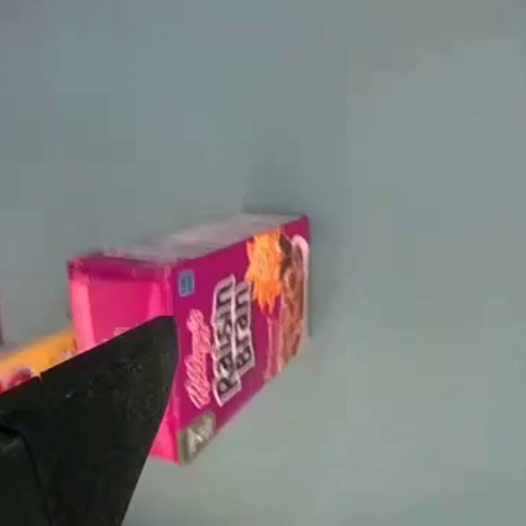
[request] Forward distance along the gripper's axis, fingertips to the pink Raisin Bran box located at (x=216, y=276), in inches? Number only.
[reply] 2.5
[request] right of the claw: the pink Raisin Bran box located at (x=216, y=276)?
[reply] No.
